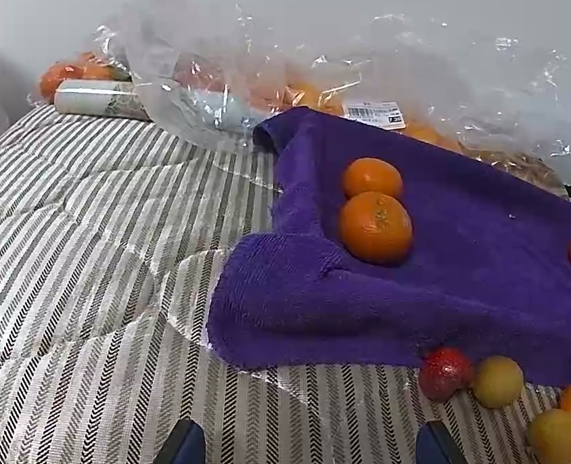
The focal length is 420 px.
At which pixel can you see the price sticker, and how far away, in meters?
[375, 112], 0.386 meters

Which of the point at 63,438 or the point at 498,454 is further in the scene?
the point at 498,454

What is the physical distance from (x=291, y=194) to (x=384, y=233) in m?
0.051

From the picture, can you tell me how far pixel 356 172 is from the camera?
0.265 m

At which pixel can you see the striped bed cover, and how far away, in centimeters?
[46, 325], 14.9 centimeters

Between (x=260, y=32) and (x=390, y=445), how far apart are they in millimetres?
355

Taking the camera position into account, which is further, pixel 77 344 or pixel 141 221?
pixel 141 221

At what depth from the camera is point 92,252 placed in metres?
0.193

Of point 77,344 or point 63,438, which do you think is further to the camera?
point 77,344

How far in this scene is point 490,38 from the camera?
0.386m

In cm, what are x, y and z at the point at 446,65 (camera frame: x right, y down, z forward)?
(16.9, -19.1, 40.8)

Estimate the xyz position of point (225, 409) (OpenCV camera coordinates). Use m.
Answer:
(-0.022, 0.062, 0.138)

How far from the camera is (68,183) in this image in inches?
9.42

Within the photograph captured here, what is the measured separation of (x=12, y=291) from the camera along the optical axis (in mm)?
159

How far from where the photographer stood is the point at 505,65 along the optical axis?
15.49 inches

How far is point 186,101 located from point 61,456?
271 mm

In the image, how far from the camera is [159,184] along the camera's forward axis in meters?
0.255

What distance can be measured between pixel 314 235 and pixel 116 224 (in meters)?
0.113

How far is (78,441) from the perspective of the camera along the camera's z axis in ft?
0.369
